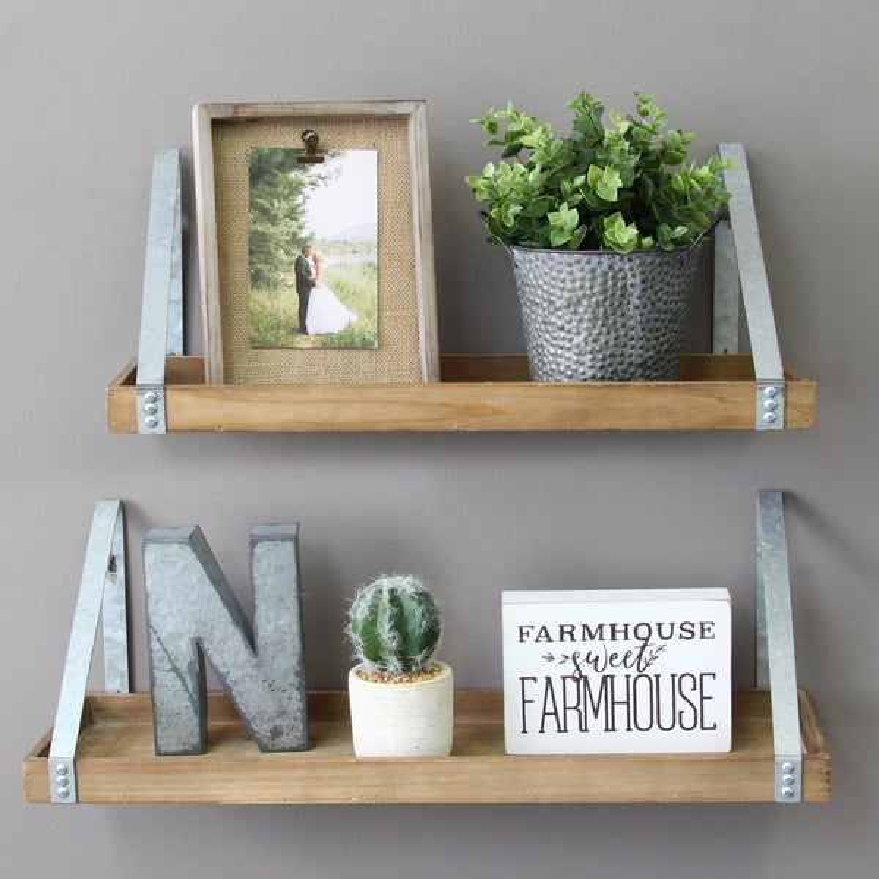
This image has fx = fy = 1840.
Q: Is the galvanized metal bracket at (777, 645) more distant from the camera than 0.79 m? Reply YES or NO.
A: YES
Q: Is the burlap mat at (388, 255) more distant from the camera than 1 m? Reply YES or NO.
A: YES
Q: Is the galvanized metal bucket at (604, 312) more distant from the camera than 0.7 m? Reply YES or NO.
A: YES
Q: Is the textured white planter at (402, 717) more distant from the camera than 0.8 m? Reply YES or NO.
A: YES
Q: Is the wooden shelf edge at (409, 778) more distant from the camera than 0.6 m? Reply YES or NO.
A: YES
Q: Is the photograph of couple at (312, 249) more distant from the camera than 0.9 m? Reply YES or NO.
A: YES
